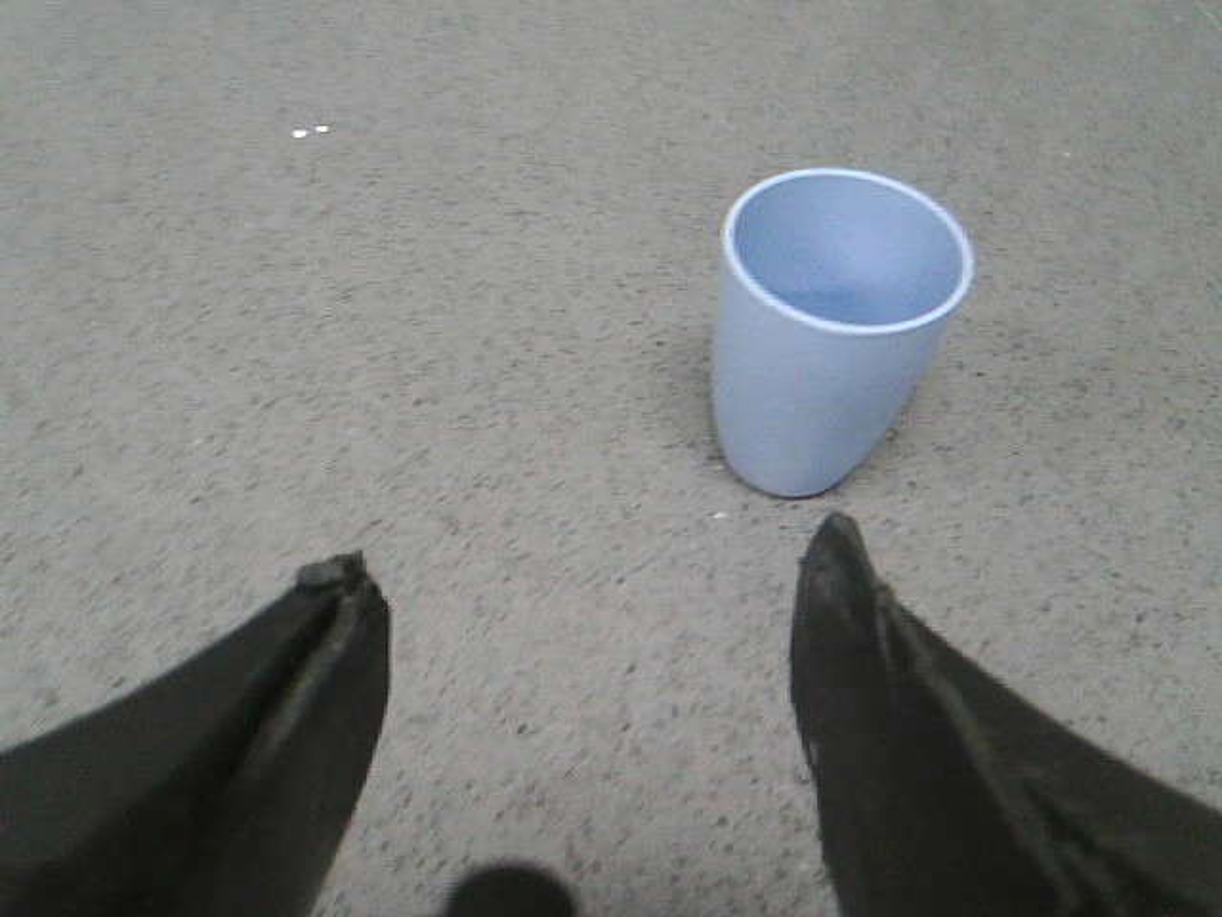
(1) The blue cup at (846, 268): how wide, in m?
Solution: Maybe 0.071 m.
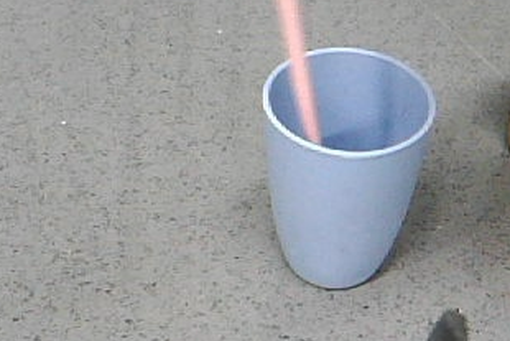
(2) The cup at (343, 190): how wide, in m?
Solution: Maybe 0.069 m.
